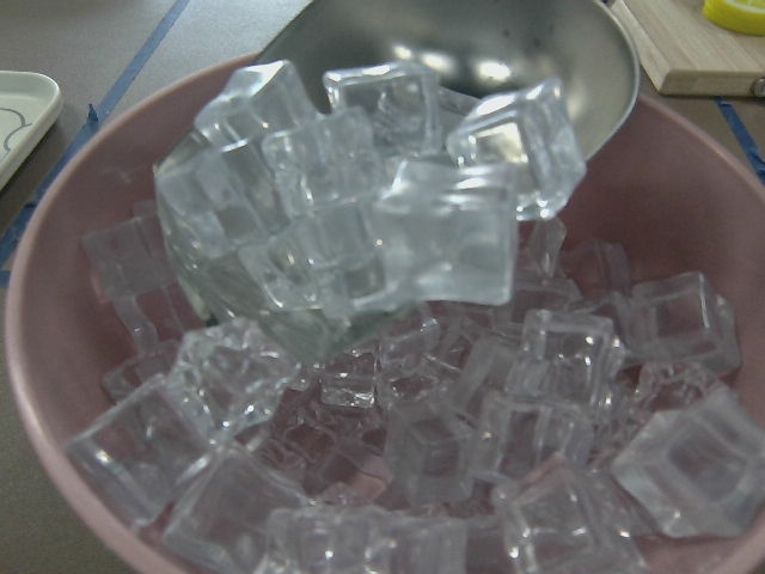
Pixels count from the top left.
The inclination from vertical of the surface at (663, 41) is 87°.
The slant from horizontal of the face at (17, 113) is 2°.
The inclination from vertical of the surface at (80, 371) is 17°.
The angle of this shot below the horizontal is 50°.
